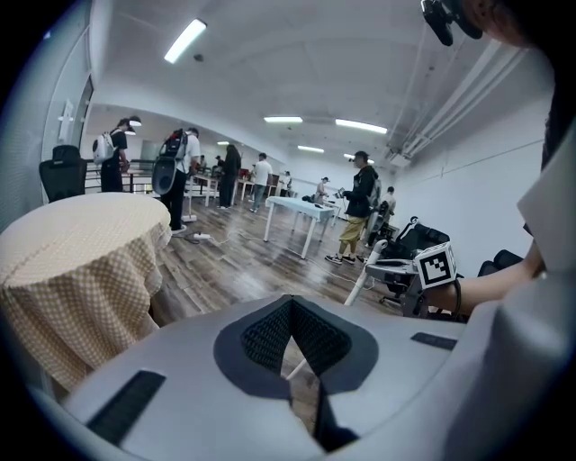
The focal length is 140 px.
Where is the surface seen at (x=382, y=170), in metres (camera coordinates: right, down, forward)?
(4.292, -2.709, 5.297)

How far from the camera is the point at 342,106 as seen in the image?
9.316 ft

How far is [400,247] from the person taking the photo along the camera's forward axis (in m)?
2.073

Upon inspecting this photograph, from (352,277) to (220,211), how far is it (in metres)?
3.168

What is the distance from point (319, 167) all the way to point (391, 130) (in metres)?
3.584

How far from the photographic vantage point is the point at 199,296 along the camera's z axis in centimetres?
93.1

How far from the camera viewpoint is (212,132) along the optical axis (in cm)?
338.4

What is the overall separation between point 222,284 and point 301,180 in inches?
244.47

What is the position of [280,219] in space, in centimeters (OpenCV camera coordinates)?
(-28.0, -28.1, 386.6)

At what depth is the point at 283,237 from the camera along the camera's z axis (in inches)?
104.12

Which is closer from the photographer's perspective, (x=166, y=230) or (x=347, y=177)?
(x=166, y=230)

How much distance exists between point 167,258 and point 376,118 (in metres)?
5.246

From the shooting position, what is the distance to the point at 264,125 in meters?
4.725

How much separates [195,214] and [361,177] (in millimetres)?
3117

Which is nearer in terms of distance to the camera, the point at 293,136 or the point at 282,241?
the point at 282,241

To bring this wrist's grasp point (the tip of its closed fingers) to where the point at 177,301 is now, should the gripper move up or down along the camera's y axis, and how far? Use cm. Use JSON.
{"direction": "down", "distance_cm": 51.1}

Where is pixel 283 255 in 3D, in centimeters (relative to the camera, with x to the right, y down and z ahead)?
(-9.1, 38.7, 197.3)

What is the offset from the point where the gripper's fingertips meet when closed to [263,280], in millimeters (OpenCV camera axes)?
(-290, 487, 1249)

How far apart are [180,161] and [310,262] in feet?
7.281

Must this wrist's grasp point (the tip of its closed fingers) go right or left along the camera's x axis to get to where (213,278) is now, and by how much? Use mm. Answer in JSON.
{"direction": "left", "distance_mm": 747}

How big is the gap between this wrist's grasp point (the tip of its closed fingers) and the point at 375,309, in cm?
171.5

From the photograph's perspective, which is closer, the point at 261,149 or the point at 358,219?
the point at 358,219

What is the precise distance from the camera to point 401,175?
4.316 meters

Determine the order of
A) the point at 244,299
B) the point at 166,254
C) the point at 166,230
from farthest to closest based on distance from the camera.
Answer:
the point at 166,254
the point at 244,299
the point at 166,230

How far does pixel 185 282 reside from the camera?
100.7 cm

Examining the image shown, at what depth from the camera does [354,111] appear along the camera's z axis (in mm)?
2847

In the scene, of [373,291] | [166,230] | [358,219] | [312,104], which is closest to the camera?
[166,230]
